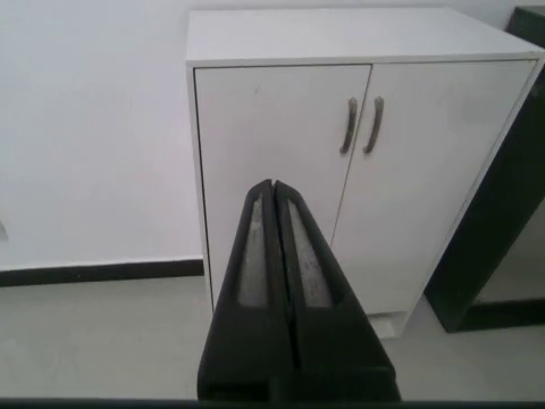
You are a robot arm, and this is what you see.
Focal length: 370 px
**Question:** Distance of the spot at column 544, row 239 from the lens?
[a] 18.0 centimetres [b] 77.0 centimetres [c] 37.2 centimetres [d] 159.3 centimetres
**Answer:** [b] 77.0 centimetres

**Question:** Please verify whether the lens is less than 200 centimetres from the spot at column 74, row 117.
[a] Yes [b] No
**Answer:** [a] Yes

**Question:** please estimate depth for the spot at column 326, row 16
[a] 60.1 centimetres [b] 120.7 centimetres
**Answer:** [a] 60.1 centimetres

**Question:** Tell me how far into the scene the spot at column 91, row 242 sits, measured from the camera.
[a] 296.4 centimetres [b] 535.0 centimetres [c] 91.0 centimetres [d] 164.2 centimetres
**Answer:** [c] 91.0 centimetres

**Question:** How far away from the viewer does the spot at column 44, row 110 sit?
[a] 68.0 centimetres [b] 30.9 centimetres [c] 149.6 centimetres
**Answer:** [a] 68.0 centimetres

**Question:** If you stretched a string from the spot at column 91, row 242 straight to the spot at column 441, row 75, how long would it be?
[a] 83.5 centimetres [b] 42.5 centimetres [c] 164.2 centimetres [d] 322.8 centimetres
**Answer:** [a] 83.5 centimetres

